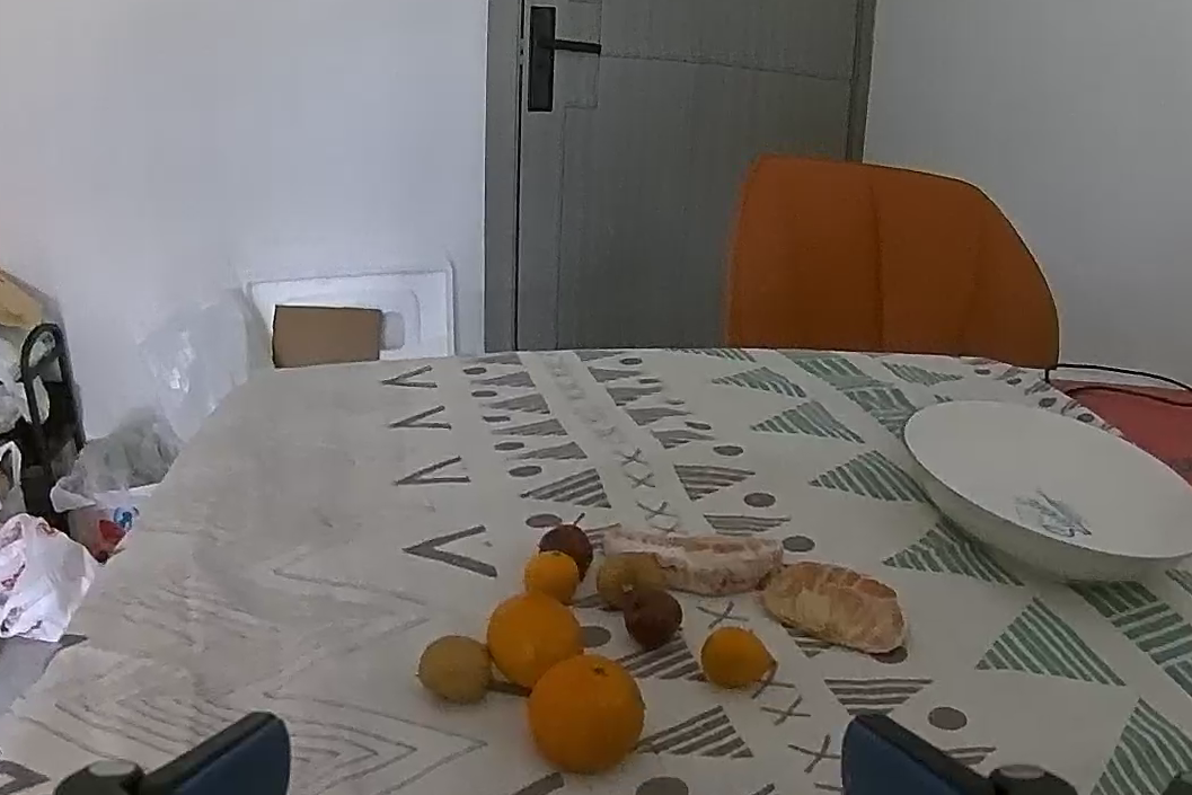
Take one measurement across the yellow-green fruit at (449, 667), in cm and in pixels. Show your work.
Physical span: about 2.8 cm
Edges: (418, 663), (491, 674)
Span in the image = sqrt((491 - 418)^2 + (674 - 663)^2) = 74 px
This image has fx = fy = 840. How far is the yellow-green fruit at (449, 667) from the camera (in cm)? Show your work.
Distance from the camera = focal length * physical span / span in the image = 840 * 2.8 / 74 = 31.8 cm
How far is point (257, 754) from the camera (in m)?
0.119
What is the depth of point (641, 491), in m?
0.474
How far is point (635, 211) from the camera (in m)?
1.806
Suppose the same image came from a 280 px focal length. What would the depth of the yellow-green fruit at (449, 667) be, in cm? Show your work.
Distance from the camera = focal length * physical span / span in the image = 280 * 2.8 / 74 = 10.6 cm
